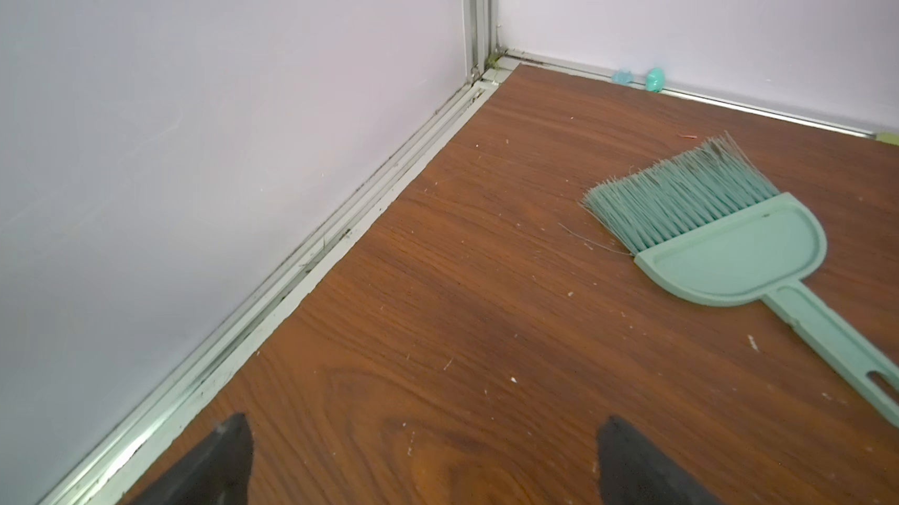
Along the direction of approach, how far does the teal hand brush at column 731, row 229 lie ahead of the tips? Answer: roughly 15.5 cm
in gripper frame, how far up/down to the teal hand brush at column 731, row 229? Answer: down 3.2 cm
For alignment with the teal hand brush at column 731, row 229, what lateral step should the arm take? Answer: right 22.0 cm
